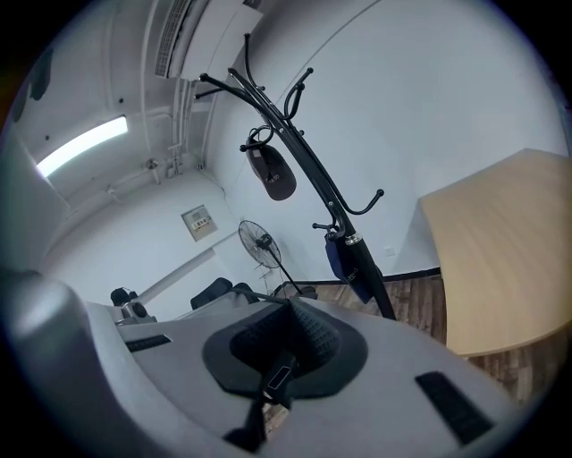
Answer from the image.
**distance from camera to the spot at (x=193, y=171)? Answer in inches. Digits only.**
92.0

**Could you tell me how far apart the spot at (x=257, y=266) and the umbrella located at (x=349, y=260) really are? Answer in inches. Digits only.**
98.6

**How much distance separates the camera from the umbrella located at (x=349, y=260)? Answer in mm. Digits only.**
430

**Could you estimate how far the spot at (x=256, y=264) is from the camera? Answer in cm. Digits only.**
269.8

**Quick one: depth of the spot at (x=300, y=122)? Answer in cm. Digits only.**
106.4

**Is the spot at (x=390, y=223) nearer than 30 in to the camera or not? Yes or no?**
No.

